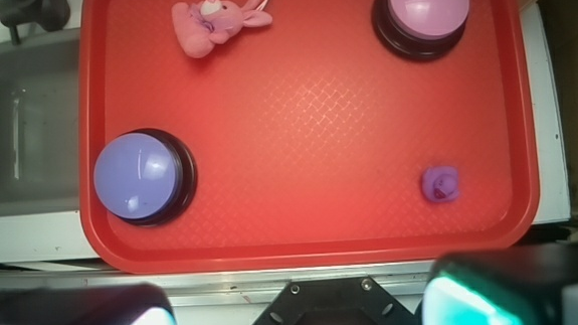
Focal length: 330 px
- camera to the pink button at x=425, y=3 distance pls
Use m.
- 0.276 metres
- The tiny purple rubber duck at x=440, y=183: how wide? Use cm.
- 3.0 centimetres
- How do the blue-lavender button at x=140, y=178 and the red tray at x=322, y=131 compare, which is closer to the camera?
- the blue-lavender button
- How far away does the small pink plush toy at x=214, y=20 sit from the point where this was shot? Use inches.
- 10.8 inches
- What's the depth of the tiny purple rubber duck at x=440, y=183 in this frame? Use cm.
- 28.0 centimetres
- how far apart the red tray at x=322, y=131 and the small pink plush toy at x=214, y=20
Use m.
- 0.131 metres
